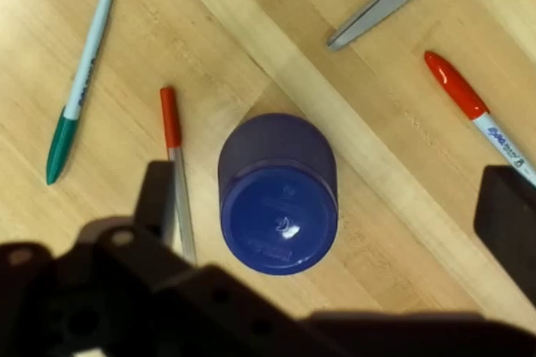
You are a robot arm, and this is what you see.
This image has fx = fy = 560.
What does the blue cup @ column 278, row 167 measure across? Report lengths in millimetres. 58
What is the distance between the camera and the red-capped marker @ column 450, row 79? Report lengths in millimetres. 357
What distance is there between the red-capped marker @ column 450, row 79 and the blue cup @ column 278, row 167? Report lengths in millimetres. 155
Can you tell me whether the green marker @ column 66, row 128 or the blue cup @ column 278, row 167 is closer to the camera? blue cup
